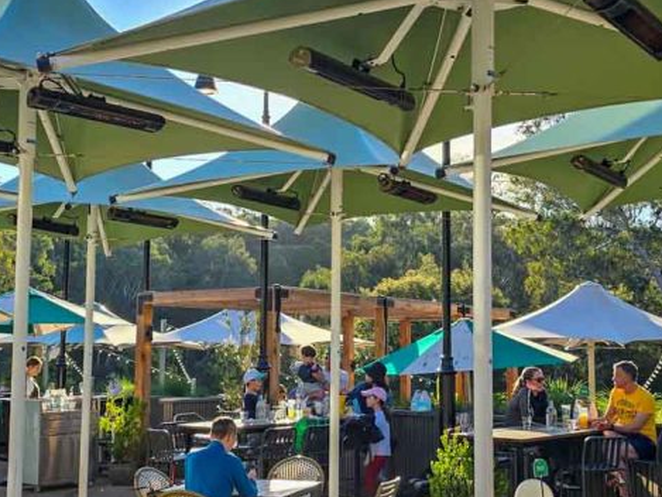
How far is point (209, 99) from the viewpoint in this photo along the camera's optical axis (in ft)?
19.8

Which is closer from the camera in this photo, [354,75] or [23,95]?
[354,75]

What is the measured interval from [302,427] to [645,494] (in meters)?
4.12

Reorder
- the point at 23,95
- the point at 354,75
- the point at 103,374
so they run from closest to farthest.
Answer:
1. the point at 354,75
2. the point at 23,95
3. the point at 103,374

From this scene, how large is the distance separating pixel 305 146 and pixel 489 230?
258 cm

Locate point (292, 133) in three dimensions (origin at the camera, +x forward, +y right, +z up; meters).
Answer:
(7.36, -0.28, 0.86)

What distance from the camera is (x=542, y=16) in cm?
452

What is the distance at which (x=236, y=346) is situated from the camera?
717 inches

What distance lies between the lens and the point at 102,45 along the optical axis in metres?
3.65

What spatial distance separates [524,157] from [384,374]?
6.31m

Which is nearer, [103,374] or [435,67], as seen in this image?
[435,67]

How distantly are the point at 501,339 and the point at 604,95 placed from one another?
7.21m

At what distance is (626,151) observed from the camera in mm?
6636

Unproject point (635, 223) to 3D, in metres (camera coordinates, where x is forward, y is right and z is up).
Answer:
(28.44, 9.00, 0.73)

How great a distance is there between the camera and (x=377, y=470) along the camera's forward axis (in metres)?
11.8

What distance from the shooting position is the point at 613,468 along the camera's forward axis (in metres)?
9.25

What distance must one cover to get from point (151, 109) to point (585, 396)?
15052 millimetres

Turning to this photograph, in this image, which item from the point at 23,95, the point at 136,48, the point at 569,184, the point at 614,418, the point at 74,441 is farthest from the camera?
the point at 74,441

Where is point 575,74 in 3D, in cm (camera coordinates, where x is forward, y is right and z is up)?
(499, 126, 90)

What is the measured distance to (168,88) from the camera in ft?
19.0

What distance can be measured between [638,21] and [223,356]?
16142 millimetres

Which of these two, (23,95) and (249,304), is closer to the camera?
(23,95)

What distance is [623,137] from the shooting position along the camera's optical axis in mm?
5736
